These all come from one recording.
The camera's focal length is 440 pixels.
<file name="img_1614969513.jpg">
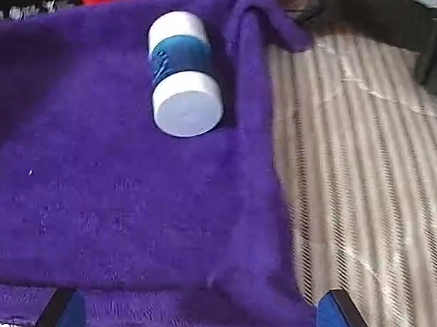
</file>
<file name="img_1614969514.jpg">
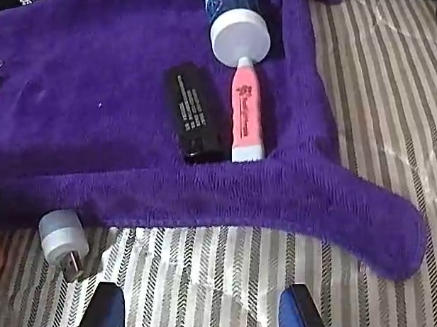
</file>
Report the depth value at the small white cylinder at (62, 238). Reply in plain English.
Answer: Close to 201 mm.
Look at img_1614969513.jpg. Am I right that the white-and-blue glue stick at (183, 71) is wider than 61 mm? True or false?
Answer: False.
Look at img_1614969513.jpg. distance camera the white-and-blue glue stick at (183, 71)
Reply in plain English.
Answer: The depth is 223 mm.
